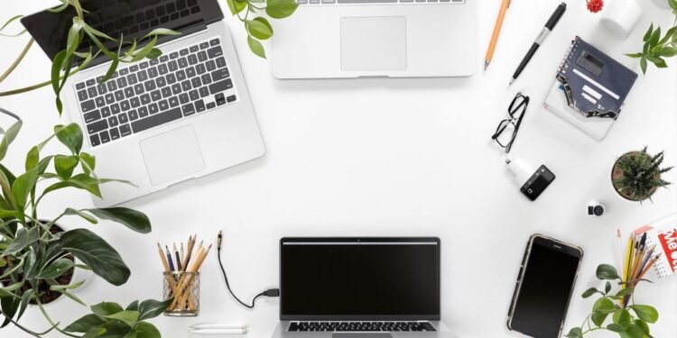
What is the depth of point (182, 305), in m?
1.037
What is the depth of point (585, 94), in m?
1.051
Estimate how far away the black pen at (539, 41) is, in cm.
106.6
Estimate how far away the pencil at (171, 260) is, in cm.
105.9
